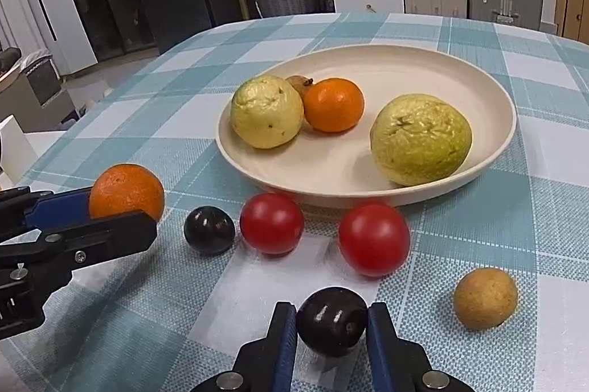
What's the camera's distance to the plate at (455, 75)? Measure in cm. Roughly is fine. Spell it out.
Twenty-five centimetres.
How much jaw opening does the plum at (331, 321) require? Measure in cm. Roughly is fine. Spell it out.
Two centimetres.
